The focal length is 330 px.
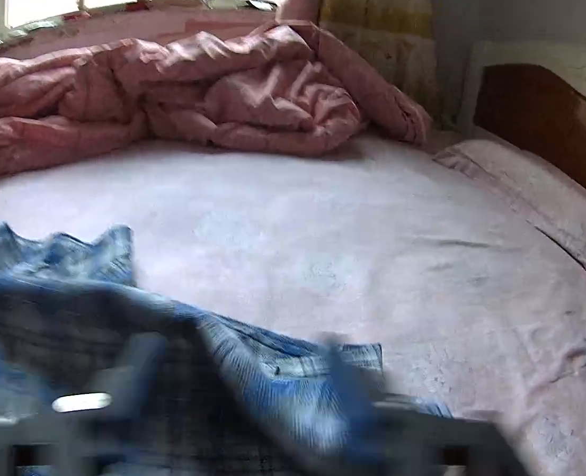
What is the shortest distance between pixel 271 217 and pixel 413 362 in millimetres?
239

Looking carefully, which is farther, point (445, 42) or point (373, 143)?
point (445, 42)

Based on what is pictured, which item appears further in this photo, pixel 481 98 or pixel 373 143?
pixel 481 98

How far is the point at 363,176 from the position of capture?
0.557 metres

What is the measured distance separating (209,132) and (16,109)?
1.307 ft

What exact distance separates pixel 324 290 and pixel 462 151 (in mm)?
645

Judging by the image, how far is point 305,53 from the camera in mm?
720

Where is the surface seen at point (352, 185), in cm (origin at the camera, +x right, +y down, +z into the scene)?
(9.7, -8.5, 51.7)

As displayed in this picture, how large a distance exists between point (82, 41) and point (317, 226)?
1.169m

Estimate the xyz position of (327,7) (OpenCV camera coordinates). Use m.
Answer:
(0.145, -0.757, 0.878)

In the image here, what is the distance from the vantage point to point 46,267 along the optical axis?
240mm

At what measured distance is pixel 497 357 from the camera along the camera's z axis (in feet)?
0.789

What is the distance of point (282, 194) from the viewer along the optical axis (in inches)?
17.81

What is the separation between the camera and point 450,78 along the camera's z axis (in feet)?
3.889

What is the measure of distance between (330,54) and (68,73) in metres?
0.632

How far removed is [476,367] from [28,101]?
79.1cm

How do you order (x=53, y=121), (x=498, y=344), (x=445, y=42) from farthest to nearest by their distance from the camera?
1. (x=445, y=42)
2. (x=53, y=121)
3. (x=498, y=344)

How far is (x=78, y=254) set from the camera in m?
0.262

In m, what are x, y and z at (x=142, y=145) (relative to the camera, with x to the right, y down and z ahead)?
(-0.285, -0.184, 0.566)

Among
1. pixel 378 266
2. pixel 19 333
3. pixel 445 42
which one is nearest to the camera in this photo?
pixel 19 333

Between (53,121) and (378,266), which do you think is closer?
(378,266)

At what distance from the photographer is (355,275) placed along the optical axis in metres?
0.320

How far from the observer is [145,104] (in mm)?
576
